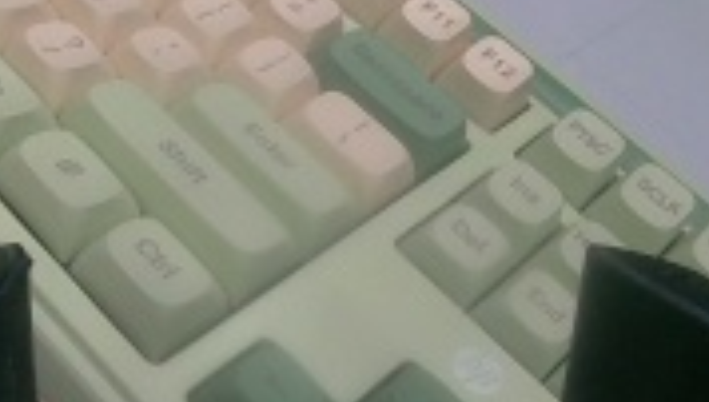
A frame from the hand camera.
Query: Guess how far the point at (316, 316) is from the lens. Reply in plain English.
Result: From where the picture was taken, the point at (316, 316) is about 15.5 centimeters away.
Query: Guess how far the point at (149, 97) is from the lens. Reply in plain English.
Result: From where the picture was taken, the point at (149, 97) is about 16.6 centimeters away.
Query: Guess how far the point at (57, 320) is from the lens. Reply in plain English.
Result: From where the picture was taken, the point at (57, 320) is about 13.6 centimeters away.
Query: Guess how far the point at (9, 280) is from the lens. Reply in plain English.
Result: From where the picture was taken, the point at (9, 280) is about 8.5 centimeters away.
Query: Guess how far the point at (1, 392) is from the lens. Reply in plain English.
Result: From where the picture was taken, the point at (1, 392) is about 8.1 centimeters away.
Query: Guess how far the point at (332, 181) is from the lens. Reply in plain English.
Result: From where the picture was taken, the point at (332, 181) is about 17.0 centimeters away.
